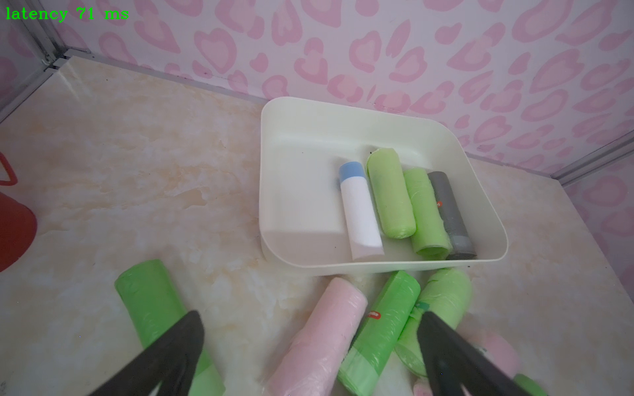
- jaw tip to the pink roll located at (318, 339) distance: 16.6 cm
